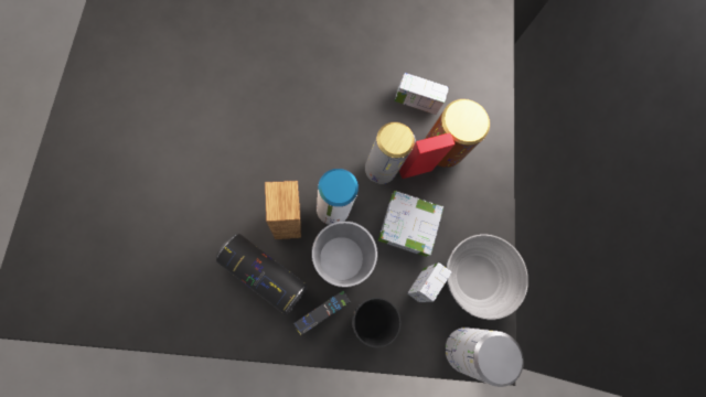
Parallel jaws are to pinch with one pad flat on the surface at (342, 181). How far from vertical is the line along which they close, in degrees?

about 0 degrees

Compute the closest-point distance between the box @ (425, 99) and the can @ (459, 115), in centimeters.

about 2.6 centimetres

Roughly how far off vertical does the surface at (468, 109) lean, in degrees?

about 90 degrees

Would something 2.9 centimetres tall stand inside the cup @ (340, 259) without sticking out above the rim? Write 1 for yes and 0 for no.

1

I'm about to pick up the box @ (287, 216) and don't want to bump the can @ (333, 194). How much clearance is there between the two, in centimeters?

about 2.7 centimetres

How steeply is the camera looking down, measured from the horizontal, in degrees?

about 74 degrees

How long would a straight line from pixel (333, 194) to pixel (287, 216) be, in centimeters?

about 6.7 centimetres

